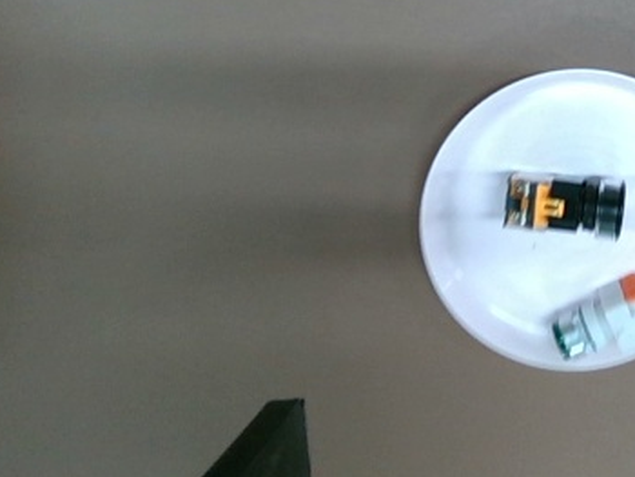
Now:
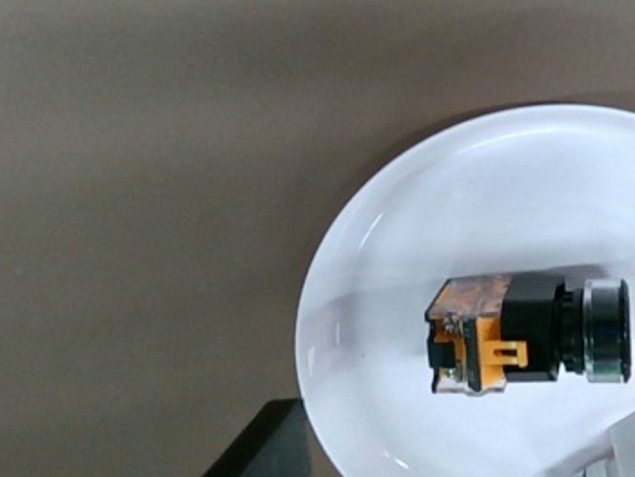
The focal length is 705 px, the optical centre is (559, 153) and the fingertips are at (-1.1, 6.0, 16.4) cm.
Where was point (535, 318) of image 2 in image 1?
[572, 189]
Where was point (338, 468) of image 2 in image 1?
[430, 279]
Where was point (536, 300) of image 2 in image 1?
[572, 182]
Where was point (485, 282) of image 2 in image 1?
[539, 173]
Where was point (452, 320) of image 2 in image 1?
[522, 184]
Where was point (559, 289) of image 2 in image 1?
[585, 181]
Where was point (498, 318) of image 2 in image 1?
[549, 187]
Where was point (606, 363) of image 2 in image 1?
[607, 224]
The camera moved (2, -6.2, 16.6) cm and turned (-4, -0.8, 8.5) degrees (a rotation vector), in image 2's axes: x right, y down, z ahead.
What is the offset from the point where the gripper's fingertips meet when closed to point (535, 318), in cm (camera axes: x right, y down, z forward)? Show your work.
Same point in image 1: (572, 189)
Lens distortion: small
Without the rotation = (572, 189) rotated by (4, 0.8, -8.5) degrees = (583, 137)
Parallax in y = 137 - 318 = -181 px
Pixels from centre = 137 - 153 = -16 px
Depth = (focal length * move down - pixels from centre * move ahead) / parallax = (705 * (-6.2) - (-16) * 16.6) / (-181) = (-4371 - (-265.6)) / (-181) = -4105.4 / (-181) = 22.7 cm
Right of the camera = (x - centre x) * depth / focal length = (535 - 559) * 22.7 / 705 = -0.8 cm
Down from the camera = (y - centre y) * depth / focal length = (318 - 153) * 22.7 / 705 = 5.3 cm
From the fingertips = (right, down, depth) - fingertips = (-0.8, 5.3, 22.7) - (-1.1, 6.0, 16.4) = (0.3, -0.7, 6.3) cm
Between the fingers? no
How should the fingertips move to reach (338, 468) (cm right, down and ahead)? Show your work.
Same point in image 1: (430, 279)
Lens distortion: small
Without the rotation = (430, 279) rotated by (4, 0.8, -8.5) degrees = (458, 245)
Parallax in y = 245 - 468 = -223 px
Pixels from centre = 245 - 153 = 92 px
Depth = (focal length * move down - pixels from centre * move ahead) / parallax = (705 * (-6.2) - 92 * 16.6) / (-223) = (-4371 - 1527.2) / (-223) = -5898.2 / (-223) = 26.4 cm
Right of the camera ≈ -8.4 cm
Down from the camera ≈ 12.0 cm
From the fingertips = (right, down, depth) - fingertips = (-8.4, 12.0, 26.4) - (-1.1, 6.0, 16.4) = (-7.3, 6.0, 10.0) cm
Between the fingers? no
